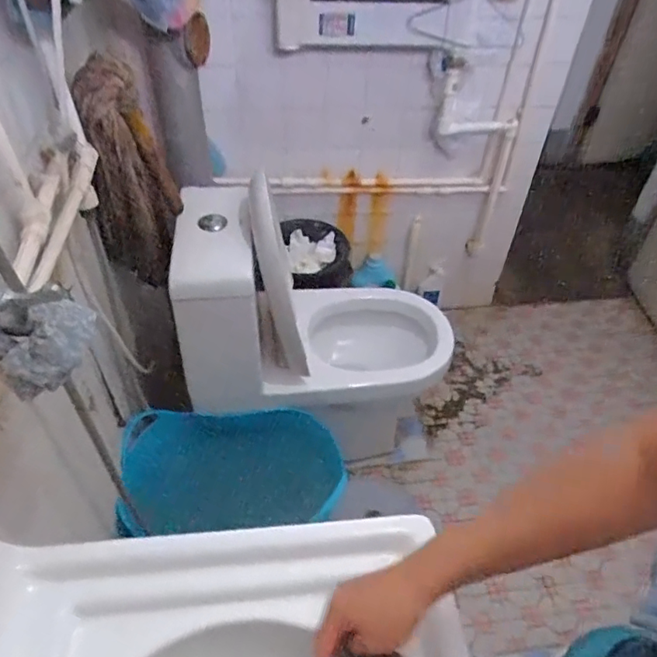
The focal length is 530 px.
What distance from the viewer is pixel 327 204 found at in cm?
167.0

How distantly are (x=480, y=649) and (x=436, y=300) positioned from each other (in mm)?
1181

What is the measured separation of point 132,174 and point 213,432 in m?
0.599

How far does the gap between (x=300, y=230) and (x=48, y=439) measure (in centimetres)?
105.8

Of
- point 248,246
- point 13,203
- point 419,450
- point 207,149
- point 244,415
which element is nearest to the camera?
point 13,203

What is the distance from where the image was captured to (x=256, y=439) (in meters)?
1.267

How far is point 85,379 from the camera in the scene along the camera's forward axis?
0.943 metres

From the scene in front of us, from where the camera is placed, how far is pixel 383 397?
1304 mm

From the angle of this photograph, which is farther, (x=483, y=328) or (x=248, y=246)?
(x=483, y=328)

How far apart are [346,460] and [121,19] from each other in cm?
124.2

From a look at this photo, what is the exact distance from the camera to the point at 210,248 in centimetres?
108.5

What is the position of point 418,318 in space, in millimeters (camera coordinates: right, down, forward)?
(248, -27, 1463)

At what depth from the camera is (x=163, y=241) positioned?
1079 millimetres

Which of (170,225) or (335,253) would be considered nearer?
(170,225)

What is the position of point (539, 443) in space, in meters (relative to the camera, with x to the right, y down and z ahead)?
(0.644, 0.350, 1.628)

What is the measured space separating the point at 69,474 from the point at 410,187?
48.61 inches

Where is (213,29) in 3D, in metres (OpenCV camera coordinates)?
(-0.333, -0.862, 1.538)

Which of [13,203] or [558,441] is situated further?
[558,441]

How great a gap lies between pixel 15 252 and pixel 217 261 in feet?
1.442

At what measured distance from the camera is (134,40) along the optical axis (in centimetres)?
118.4

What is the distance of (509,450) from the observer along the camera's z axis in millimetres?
1616

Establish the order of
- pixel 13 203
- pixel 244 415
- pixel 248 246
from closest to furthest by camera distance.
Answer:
pixel 13 203 < pixel 248 246 < pixel 244 415

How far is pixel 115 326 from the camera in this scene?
104.9 centimetres
